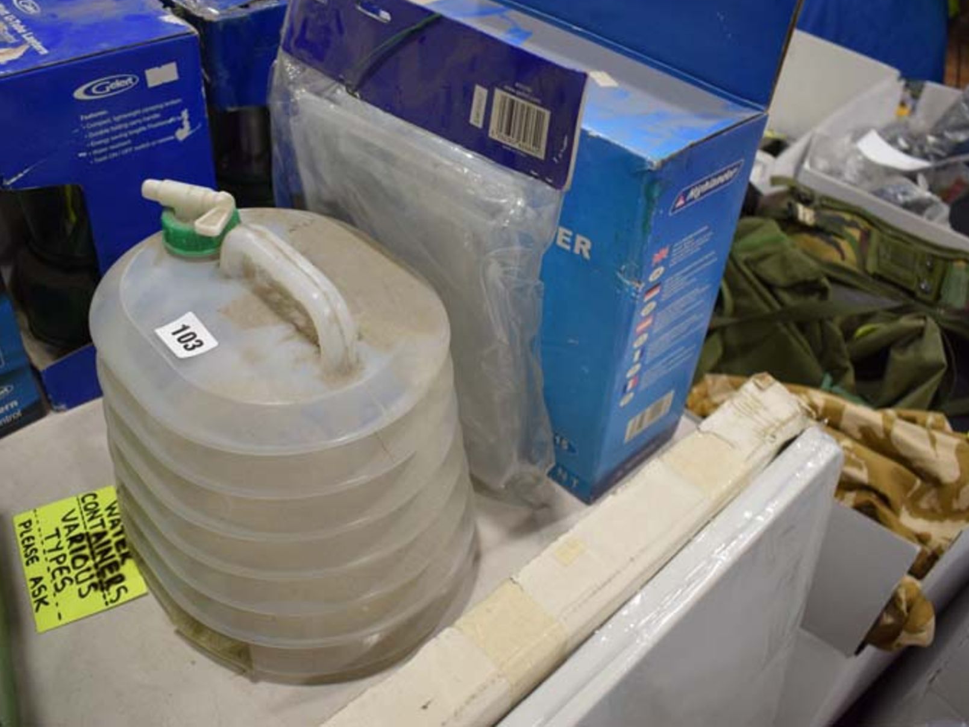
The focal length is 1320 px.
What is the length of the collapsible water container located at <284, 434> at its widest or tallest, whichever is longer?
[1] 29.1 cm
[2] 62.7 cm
[1] 29.1 cm
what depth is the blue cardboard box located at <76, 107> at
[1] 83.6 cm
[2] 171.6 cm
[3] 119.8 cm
[1] 83.6 cm
